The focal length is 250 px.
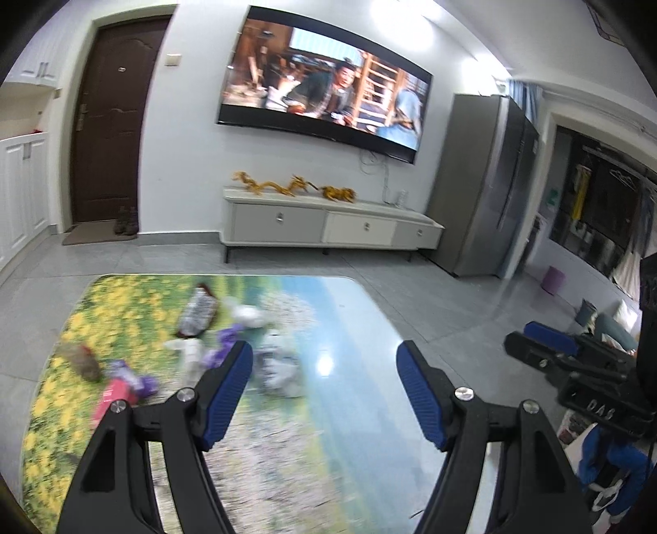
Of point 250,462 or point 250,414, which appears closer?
point 250,462

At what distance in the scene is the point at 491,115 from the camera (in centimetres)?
145.9

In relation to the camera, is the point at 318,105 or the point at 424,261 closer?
the point at 318,105

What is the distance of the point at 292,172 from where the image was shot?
161.9 cm

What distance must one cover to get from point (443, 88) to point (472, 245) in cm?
150.1

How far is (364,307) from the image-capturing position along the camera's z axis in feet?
1.599

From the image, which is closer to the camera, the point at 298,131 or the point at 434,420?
the point at 434,420

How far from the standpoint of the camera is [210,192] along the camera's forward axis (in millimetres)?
1463

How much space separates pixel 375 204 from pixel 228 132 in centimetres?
123.1

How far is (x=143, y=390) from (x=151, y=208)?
1.590m

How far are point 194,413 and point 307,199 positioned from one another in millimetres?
1588

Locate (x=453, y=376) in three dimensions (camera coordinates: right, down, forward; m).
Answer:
(0.578, 0.452, 0.972)

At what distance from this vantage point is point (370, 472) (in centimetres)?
20.5

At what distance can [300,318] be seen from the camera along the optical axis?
0.417m

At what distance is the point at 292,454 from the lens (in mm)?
213

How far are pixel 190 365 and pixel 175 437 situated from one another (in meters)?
0.238

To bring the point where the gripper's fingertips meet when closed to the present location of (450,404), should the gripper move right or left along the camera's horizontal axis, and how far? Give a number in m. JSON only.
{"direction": "right", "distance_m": 0.041}

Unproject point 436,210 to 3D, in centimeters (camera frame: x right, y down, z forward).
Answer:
(105.4, -62.8, 217.7)

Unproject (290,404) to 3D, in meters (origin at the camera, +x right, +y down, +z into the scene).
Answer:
(-0.041, 0.151, 0.270)

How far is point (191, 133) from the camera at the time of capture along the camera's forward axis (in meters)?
1.209

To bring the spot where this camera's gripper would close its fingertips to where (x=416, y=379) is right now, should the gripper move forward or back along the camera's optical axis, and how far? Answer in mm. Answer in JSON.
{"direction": "back", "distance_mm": 43}

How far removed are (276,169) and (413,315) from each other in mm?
1269

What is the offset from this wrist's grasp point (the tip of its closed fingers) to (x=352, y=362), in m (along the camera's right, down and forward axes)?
(0.041, 0.090, 0.222)

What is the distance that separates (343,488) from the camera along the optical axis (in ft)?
0.606

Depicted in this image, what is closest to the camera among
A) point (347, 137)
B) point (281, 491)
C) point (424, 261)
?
point (281, 491)

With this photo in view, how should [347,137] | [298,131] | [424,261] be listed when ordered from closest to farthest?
[298,131] < [347,137] < [424,261]

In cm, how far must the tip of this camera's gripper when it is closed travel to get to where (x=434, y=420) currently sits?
7.4
